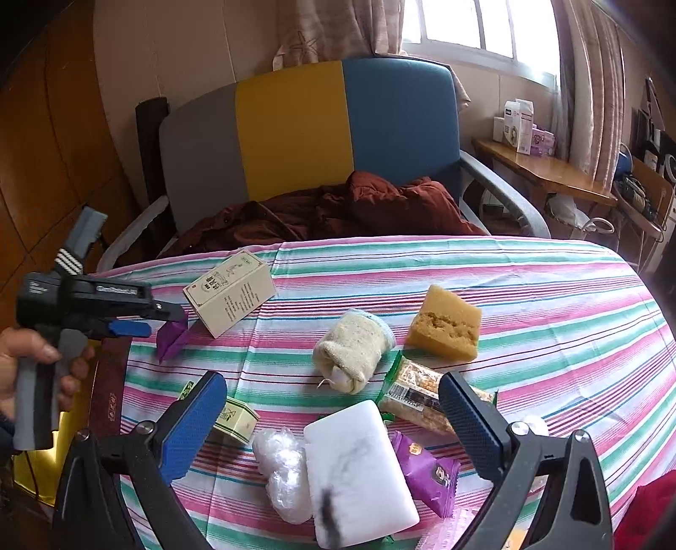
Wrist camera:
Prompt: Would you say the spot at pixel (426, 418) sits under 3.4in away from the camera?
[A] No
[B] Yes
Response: [A] No

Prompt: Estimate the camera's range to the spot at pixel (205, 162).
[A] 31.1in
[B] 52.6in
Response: [A] 31.1in

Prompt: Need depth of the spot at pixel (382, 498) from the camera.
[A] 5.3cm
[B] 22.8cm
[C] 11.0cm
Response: [C] 11.0cm

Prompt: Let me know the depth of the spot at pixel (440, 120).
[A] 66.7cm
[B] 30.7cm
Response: [A] 66.7cm

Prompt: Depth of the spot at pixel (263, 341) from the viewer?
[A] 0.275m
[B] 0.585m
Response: [A] 0.275m

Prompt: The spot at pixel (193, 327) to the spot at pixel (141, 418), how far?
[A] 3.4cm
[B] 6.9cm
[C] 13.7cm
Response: [C] 13.7cm

